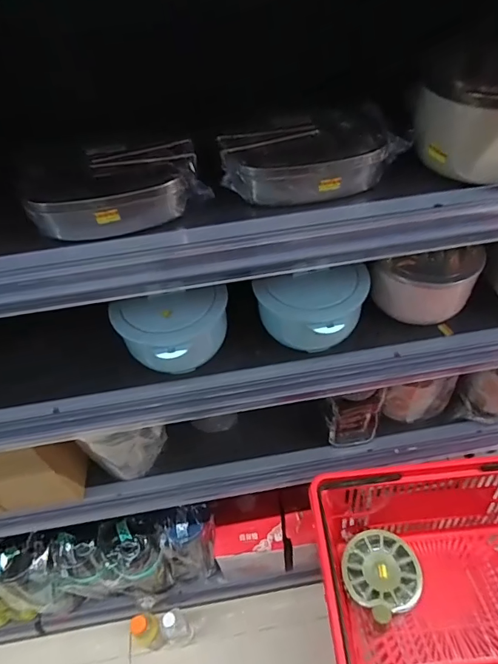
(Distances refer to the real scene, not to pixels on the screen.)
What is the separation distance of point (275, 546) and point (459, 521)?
1.342ft

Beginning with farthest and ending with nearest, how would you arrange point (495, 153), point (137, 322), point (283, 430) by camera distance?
1. point (283, 430)
2. point (137, 322)
3. point (495, 153)

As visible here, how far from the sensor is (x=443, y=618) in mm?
851

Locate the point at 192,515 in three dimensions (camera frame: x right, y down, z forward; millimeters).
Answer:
(-126, 408, 984)

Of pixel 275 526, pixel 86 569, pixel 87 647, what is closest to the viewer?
pixel 86 569

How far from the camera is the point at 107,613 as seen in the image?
1.158 m

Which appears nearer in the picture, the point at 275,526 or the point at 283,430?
the point at 283,430

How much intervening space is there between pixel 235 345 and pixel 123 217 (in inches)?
10.26

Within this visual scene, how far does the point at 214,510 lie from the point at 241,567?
0.188m

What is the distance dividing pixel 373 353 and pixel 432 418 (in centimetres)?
23.5

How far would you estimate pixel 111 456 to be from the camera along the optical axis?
0.750m

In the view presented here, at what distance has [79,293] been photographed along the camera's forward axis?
1.721ft

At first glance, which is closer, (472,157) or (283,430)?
(472,157)

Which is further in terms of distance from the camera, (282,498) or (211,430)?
(282,498)

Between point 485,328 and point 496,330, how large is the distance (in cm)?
1.4

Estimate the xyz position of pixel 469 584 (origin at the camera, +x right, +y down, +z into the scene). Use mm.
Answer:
(442, 505, 883)

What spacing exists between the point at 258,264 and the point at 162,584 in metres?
0.986

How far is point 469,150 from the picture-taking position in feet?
1.368

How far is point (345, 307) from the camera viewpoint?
574 mm

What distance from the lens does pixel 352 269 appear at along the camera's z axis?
586 millimetres

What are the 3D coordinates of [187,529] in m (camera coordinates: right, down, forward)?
(-0.135, 0.433, 0.972)

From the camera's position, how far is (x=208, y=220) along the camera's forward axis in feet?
1.512

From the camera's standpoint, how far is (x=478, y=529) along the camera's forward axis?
3.016 feet
